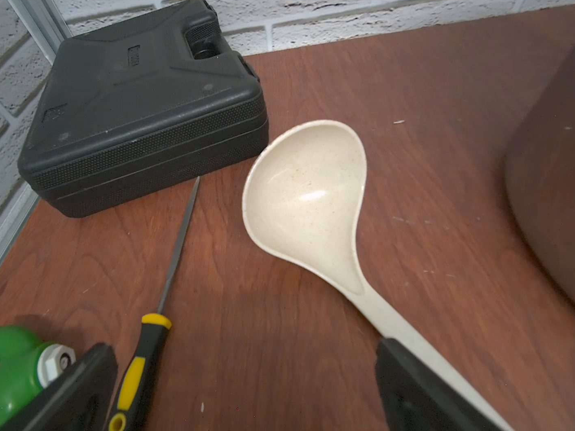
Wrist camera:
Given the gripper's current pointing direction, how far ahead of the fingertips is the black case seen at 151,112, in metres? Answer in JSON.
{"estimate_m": 0.144}
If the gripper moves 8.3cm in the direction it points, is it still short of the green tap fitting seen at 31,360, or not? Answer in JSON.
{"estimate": false}
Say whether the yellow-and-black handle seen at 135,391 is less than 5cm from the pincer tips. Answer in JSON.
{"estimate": false}
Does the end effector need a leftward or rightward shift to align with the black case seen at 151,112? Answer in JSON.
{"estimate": "left"}
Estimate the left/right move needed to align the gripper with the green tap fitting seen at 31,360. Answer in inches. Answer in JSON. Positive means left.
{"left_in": 4.7}
